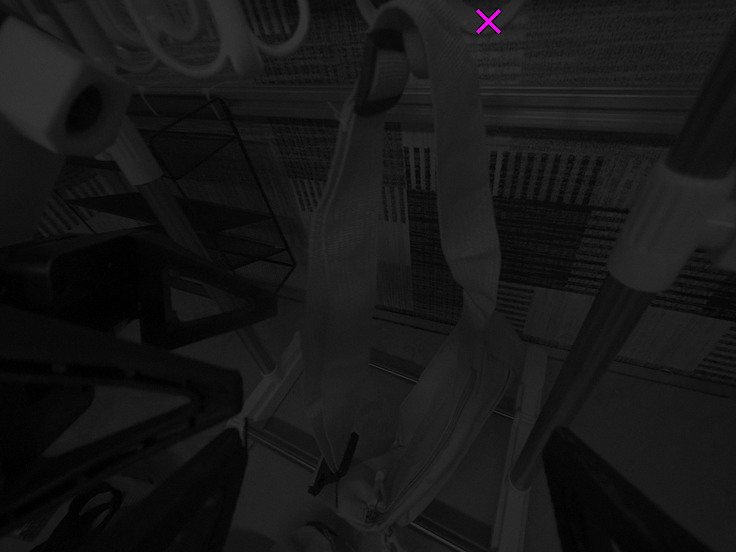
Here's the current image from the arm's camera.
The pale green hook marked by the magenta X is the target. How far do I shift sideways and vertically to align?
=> Approximately 91 mm to the right and 160 mm up.
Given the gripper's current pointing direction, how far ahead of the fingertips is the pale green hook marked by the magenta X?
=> It's 324 mm.
